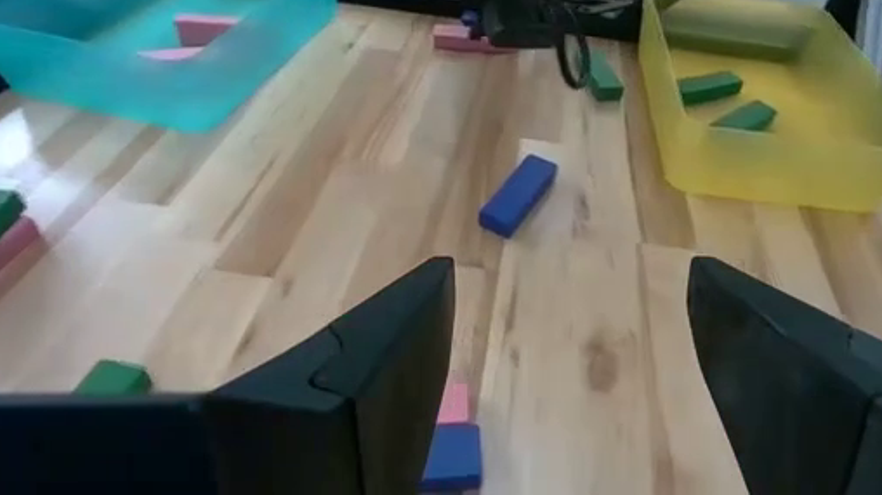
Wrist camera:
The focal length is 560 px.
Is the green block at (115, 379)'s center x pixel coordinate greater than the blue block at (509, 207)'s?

No.

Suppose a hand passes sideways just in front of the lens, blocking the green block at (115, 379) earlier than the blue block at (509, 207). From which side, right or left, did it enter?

Left.

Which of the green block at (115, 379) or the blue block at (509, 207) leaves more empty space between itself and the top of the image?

The green block.

